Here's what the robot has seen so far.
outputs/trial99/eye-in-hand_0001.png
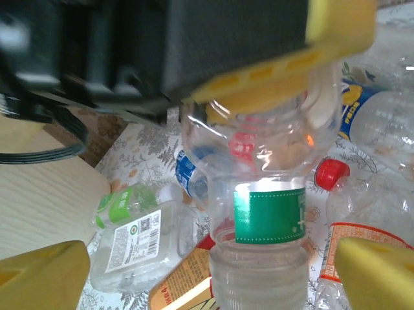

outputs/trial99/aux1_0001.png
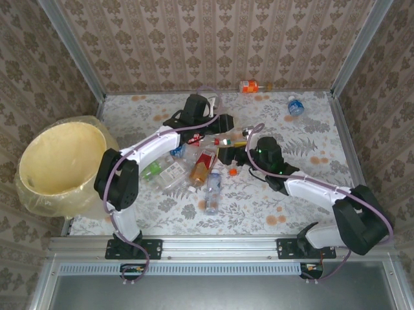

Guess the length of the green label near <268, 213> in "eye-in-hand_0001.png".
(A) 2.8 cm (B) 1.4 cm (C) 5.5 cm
A
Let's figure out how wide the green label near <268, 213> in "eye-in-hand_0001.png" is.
1.9 cm
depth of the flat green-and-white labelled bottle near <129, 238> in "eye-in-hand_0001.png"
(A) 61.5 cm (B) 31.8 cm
B
